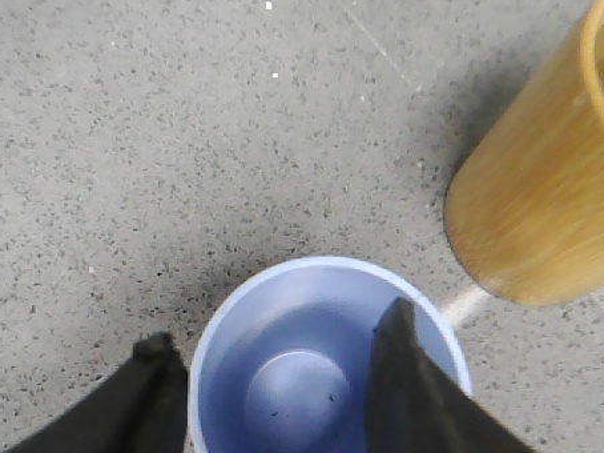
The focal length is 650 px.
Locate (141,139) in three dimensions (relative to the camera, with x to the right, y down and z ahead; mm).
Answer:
(-76, -42, 311)

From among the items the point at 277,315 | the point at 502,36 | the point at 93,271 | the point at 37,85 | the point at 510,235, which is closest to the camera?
the point at 277,315

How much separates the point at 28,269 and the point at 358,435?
159mm

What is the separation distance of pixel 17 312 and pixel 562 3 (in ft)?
1.023

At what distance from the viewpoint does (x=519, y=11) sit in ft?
1.146

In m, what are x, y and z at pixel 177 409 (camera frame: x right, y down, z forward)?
(-0.021, 0.031, 0.111)

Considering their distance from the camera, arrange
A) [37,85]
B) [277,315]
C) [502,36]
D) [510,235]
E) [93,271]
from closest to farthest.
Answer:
[277,315] → [510,235] → [93,271] → [37,85] → [502,36]

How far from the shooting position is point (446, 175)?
12.43 inches

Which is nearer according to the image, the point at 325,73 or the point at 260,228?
the point at 260,228

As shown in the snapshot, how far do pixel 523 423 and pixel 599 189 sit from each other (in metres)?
0.131

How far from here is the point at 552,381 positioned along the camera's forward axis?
11.40 inches

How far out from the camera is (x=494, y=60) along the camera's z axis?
339 millimetres

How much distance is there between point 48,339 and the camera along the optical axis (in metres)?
0.279

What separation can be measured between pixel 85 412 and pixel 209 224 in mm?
215

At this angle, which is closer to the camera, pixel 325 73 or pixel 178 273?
pixel 178 273

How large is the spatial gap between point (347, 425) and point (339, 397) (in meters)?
0.012

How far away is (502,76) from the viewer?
33.6cm

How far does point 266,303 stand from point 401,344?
94 mm

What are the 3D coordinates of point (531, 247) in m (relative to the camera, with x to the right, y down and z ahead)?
(0.085, 0.008, 0.244)

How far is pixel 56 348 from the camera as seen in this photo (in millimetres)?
278

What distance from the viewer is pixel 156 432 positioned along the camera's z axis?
9.7 centimetres

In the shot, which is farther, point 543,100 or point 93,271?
point 93,271

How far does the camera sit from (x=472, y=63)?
33.7 centimetres
